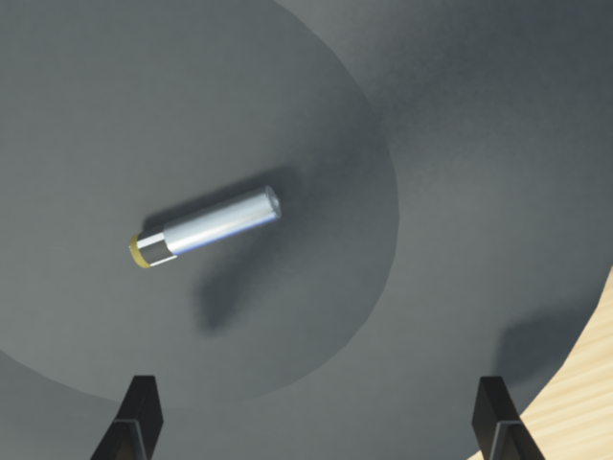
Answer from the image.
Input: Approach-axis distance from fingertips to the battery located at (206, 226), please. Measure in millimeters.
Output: 12 mm
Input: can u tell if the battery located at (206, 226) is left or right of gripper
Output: Left
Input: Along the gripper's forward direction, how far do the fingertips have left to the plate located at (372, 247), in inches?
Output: 0.9 in
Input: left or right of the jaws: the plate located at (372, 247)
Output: Right
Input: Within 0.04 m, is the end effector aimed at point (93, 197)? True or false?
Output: False
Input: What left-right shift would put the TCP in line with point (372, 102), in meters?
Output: Right 0.014 m
